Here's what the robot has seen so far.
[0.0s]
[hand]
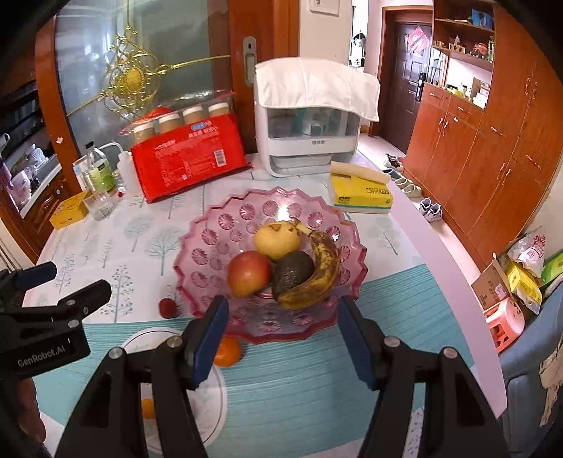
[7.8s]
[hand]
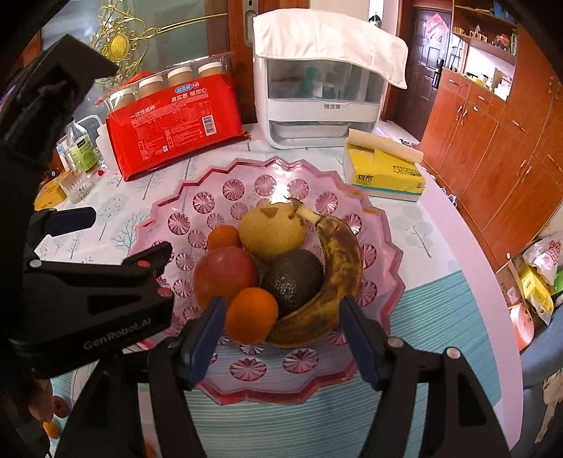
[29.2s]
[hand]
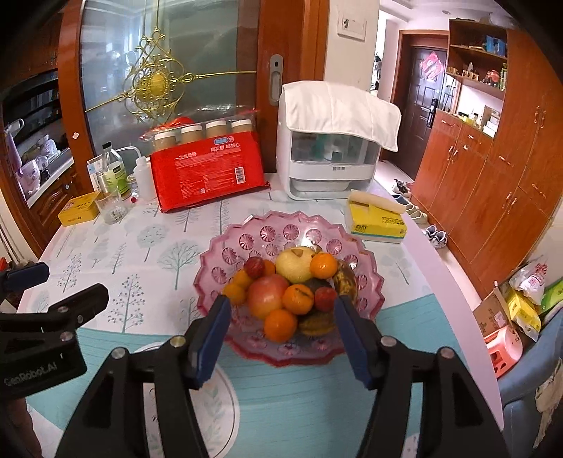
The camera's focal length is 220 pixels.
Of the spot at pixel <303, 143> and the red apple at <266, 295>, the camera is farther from the spot at pixel <303, 143>.
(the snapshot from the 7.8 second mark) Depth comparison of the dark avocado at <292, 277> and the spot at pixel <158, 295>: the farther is the dark avocado at <292, 277>.
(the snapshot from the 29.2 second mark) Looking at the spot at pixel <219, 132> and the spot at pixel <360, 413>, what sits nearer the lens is the spot at pixel <360, 413>.
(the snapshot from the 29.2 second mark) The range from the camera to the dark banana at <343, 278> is 12.1 in.
